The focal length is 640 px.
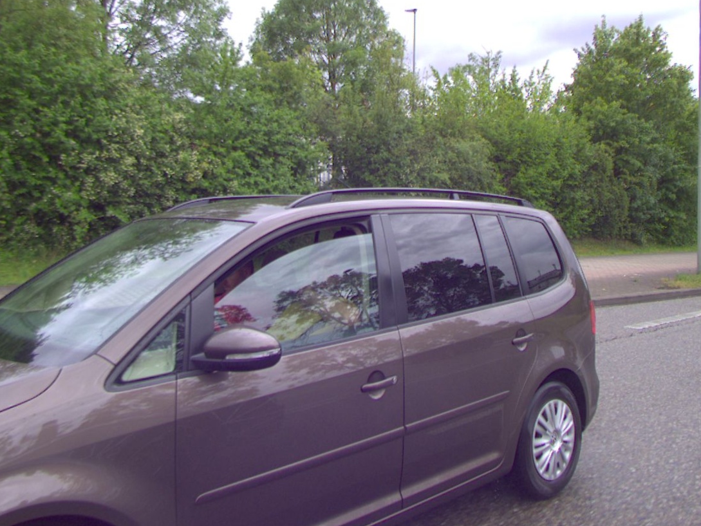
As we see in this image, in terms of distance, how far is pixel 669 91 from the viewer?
27.6 m

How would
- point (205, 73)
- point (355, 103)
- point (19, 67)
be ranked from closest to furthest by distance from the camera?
point (19, 67) → point (205, 73) → point (355, 103)

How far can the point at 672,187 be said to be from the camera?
1122 inches

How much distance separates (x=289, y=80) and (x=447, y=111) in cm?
643

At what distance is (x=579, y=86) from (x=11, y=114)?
23.1 metres

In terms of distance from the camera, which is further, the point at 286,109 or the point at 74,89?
the point at 286,109

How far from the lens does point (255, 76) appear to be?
56.3 ft

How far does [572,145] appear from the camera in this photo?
24.4m

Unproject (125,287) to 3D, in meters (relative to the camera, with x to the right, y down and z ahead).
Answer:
(-1.24, 0.13, 3.55)

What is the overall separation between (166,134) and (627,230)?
1887cm

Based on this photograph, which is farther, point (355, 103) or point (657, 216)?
point (657, 216)

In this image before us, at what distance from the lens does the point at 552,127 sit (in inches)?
959

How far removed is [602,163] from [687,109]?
811 cm

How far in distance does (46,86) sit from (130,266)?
36.1 feet

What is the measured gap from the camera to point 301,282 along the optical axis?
13.1 feet

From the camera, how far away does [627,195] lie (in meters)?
25.1

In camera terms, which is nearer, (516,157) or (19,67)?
(19,67)

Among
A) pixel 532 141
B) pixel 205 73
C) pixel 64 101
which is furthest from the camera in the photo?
pixel 532 141

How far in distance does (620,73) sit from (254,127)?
770 inches

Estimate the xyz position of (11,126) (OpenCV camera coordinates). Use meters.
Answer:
(-6.69, -2.59, 12.46)

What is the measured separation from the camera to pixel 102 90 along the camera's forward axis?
45.5 ft

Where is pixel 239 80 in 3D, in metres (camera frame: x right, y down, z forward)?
(-2.79, -4.42, 15.81)

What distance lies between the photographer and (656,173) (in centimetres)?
2468
